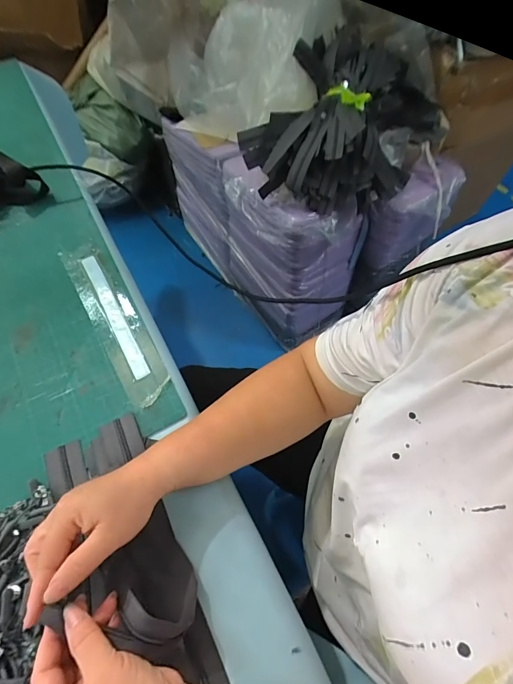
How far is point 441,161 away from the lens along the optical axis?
1010mm

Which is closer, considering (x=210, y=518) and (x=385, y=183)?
(x=210, y=518)

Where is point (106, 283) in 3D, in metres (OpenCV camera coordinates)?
(-0.209, -0.082, 0.503)

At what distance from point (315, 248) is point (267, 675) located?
836 millimetres

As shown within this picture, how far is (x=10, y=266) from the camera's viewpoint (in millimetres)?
522

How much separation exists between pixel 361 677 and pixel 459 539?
322 mm

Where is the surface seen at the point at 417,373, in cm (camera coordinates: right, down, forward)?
(12.0, 2.3, 26.9)

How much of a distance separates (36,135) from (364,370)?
0.712 metres

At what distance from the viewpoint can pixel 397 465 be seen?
0.269 meters

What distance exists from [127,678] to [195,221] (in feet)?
4.391

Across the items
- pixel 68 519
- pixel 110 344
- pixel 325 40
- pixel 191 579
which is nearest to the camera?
pixel 68 519

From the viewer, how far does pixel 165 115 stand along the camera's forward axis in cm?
120.7

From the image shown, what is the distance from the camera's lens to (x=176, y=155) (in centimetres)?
122.6

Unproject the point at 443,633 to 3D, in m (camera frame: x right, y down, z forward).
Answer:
(0.113, 0.175, 0.217)

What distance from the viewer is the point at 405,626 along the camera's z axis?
0.767 ft

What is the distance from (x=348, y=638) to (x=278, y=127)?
37.64 inches

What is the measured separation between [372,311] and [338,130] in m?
0.650

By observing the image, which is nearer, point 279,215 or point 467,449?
point 467,449

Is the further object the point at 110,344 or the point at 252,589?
the point at 110,344

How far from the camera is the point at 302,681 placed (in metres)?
0.311

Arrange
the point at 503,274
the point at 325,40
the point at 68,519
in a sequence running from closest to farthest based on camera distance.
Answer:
1. the point at 503,274
2. the point at 68,519
3. the point at 325,40

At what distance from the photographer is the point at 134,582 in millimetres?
342

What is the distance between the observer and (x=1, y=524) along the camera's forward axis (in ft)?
1.182
